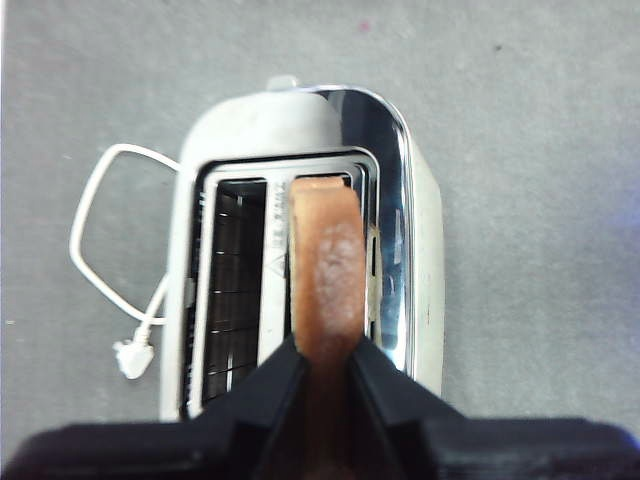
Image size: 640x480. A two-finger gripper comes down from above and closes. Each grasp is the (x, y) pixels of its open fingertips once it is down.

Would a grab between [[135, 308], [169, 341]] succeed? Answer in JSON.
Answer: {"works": true}

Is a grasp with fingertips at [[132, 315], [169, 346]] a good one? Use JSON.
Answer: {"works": true}

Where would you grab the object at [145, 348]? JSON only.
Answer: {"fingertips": [[136, 326], [161, 347]]}

